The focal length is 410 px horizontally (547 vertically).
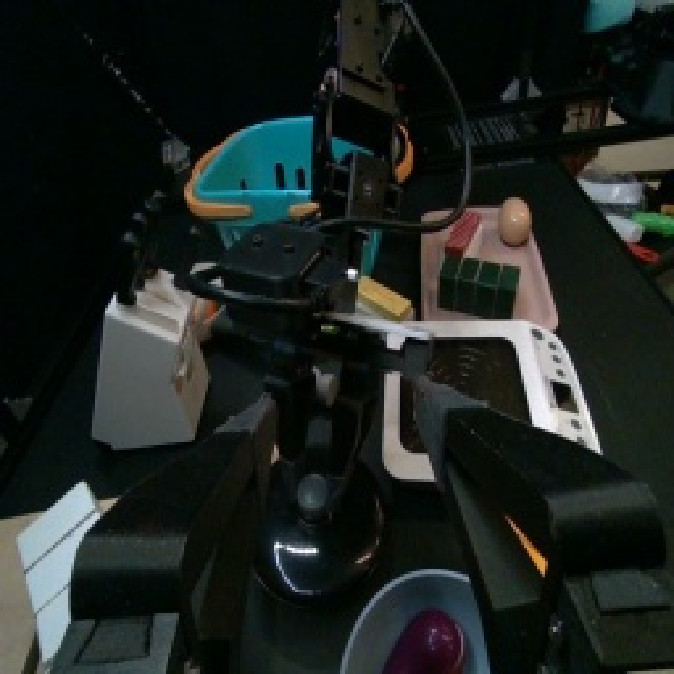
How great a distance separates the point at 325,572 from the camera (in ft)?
1.023

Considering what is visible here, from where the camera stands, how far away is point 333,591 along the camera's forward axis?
307mm

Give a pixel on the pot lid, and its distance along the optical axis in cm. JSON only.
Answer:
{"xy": [317, 527], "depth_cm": 32.8}

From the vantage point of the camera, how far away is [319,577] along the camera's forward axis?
0.310 meters
